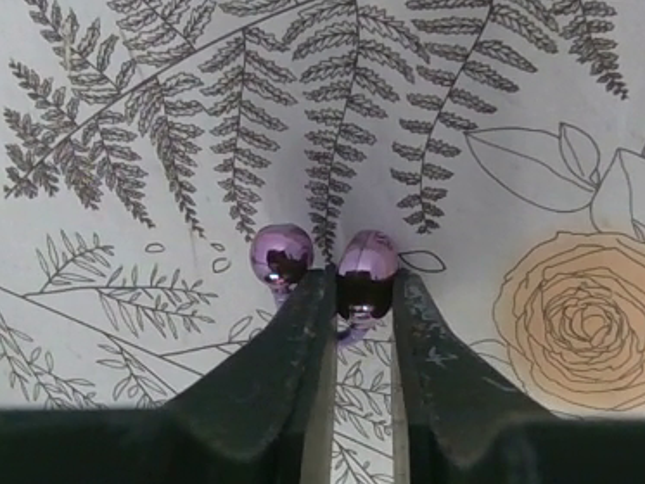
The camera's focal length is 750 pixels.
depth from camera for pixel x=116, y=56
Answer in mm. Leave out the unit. 157
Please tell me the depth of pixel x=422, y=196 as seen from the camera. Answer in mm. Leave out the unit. 144
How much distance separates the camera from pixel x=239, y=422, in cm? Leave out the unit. 7.8
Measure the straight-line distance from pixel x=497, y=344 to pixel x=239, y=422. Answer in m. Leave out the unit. 0.085
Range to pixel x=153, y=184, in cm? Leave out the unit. 16.7
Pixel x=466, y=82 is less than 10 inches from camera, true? Yes
